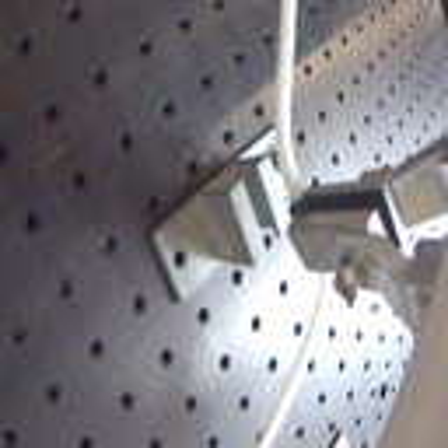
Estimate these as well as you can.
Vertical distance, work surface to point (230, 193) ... 2.7 cm
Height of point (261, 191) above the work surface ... 2.4 cm
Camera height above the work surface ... 14.9 cm
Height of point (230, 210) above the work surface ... 2.4 cm
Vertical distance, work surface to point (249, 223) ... 2.7 cm
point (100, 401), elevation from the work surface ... 0.0 cm
